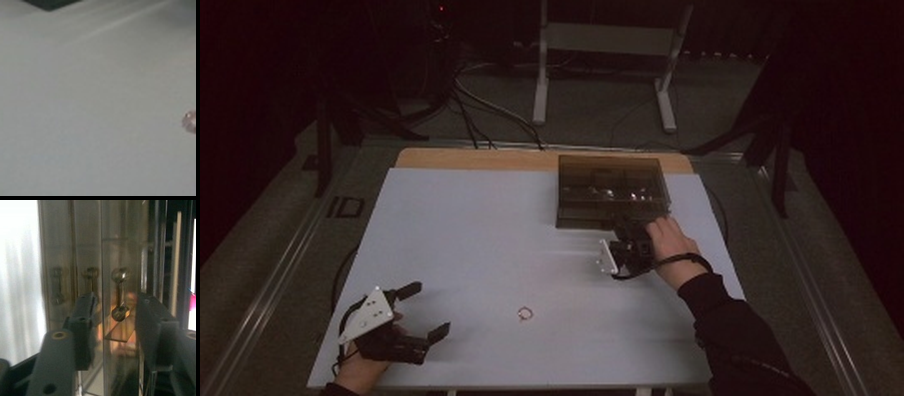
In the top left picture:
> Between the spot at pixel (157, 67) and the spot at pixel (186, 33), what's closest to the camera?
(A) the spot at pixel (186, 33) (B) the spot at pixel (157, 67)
B
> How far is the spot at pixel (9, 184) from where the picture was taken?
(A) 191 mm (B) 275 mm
A
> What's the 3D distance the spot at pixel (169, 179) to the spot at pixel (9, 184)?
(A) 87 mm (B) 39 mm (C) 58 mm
A
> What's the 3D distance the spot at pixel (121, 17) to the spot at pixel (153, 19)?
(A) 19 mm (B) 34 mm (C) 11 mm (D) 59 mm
B
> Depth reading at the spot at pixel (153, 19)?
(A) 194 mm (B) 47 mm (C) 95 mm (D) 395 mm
D
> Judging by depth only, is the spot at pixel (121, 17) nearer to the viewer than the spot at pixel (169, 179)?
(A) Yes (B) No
B
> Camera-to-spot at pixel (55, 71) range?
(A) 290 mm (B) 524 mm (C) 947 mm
A
